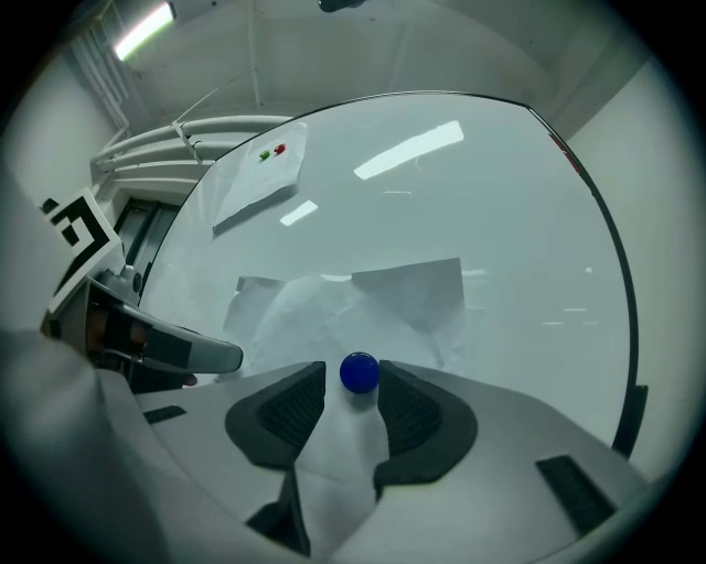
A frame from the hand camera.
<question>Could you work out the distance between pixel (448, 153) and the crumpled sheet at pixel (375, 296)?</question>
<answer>206 mm</answer>
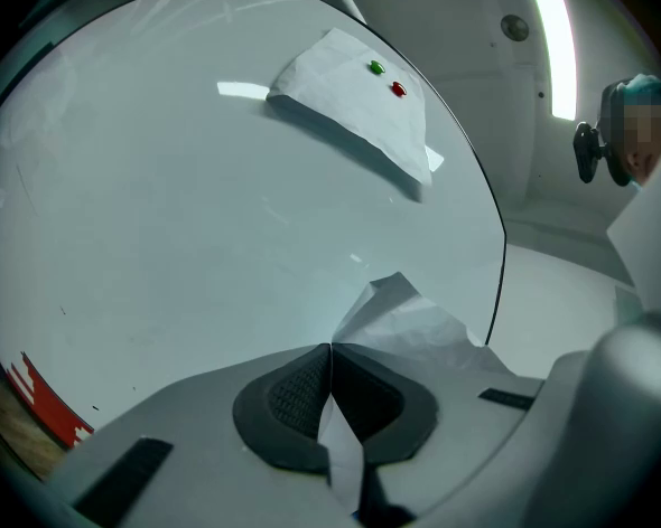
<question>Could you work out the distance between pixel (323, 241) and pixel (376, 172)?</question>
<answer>97 mm</answer>
